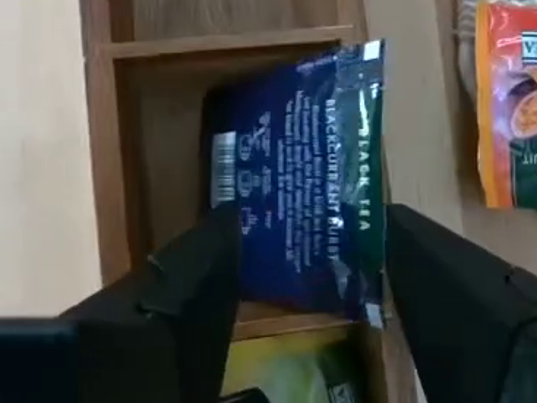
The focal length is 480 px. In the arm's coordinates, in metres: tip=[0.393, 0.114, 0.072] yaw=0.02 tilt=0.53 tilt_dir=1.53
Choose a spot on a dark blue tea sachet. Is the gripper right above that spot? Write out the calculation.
Dark blue tea sachet: pixel (299, 186)
Spot straight below the gripper: (318, 227)
Error right in the picture ~ -0.005 m
Error up in the picture ~ 0.010 m
Picture right, in the arm's axes = (cos(yaw), sin(yaw)) = (cos(0.02), sin(0.02)) = (1.000, 0.020)
Picture up, in the arm's axes = (-sin(yaw), cos(yaw)) = (-0.020, 1.000)
Move = error right * picture right + error up * picture up = -0.005 * (1.000, 0.020) + 0.010 * (-0.020, 1.000) = (-0.005, 0.010) m
New position = tip + move = (0.393, 0.114) + (-0.005, 0.010) = (0.388, 0.124) m
Length of the move = sqrt((-0.005)**2 + 0.010**2) = 0.011 m
Lined up (within 0.02 m)? 0.011 < 0.02, so yes
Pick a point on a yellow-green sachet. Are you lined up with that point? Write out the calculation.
Yellow-green sachet: pixel (284, 377)
Spot straight below the gripper: (318, 227)
Error right in the picture ~ -0.009 m
Error up in the picture ~ -0.038 m
Picture right, in the arm's axes = (cos(yaw), sin(yaw)) = (cos(0.02), sin(0.02)) = (1.000, 0.020)
Picture up, in the arm's axes = (-sin(yaw), cos(yaw)) = (-0.020, 1.000)
Move = error right * picture right + error up * picture up = -0.009 * (1.000, 0.020) + (-0.038) * (-0.020, 1.000) = (-0.008, -0.038) m
New position = tip + move = (0.393, 0.114) + (-0.008, -0.038) = (0.385, 0.076) m
Length of the move = sqrt((-0.008)**2 + (-0.038)**2) = 0.039 m
Lined up (within 0.02 m)? 0.039 >= 0.02, so no
